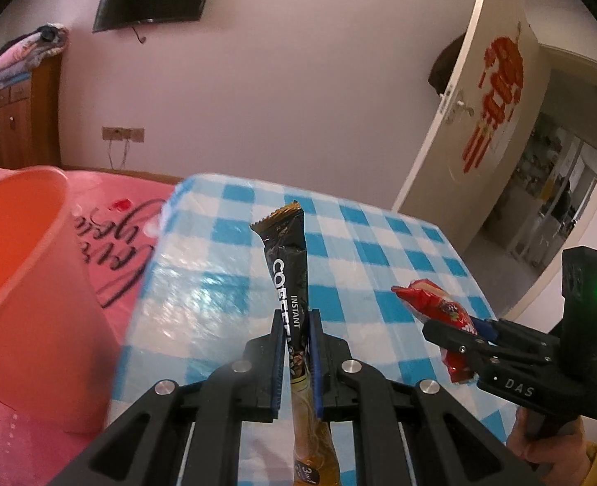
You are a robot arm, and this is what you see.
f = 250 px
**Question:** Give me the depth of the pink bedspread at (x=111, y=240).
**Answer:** 39.1 centimetres

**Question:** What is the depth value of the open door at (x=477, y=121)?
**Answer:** 96.5 centimetres

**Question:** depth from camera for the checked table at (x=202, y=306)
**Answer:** 24.5 centimetres

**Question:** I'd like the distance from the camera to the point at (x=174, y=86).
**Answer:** 109.3 centimetres

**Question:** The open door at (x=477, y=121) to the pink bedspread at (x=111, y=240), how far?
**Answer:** 155.7 centimetres

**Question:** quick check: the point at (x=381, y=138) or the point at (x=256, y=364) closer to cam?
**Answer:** The point at (x=256, y=364)

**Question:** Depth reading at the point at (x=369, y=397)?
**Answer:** 6.0 centimetres

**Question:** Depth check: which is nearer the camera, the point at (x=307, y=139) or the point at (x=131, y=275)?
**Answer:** The point at (x=131, y=275)

